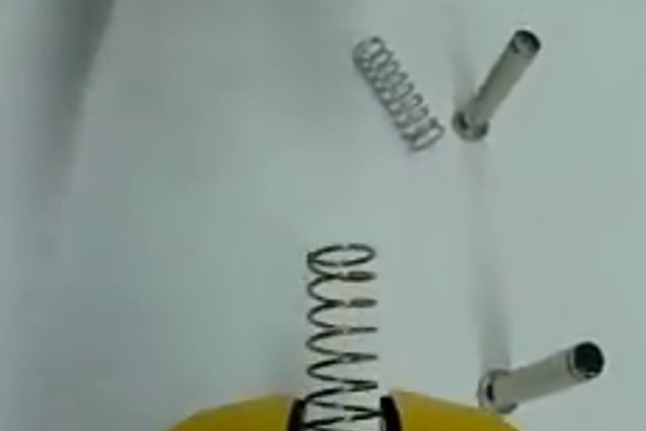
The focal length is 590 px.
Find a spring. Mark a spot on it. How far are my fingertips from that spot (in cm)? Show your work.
Where the fingertips would meet: at (339, 417), depth ≈ 12.5 cm
Spring: at (420, 130), depth ≈ 24.2 cm
Ahead = object depth - fingertip depth = 24.2 - 12.5 = 11.7 cm
Right of the fingertips ≈ 3.7 cm
Down from the fingertips ≈ -6.9 cm
Straight-line distance = sqrt(ahead^2 + right^2 + down^2) = sqrt(11.7^2 + 3.7^2 + (-6.9)^2) = 14.1 cm
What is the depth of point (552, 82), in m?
0.281
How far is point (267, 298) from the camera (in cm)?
19.8
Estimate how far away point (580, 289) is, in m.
0.222
